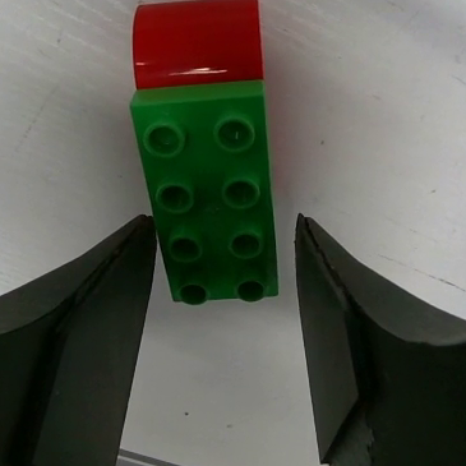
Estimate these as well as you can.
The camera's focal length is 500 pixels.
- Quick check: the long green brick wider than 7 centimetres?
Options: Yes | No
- No
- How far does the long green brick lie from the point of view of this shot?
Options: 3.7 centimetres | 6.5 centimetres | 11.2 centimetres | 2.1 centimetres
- 11.2 centimetres
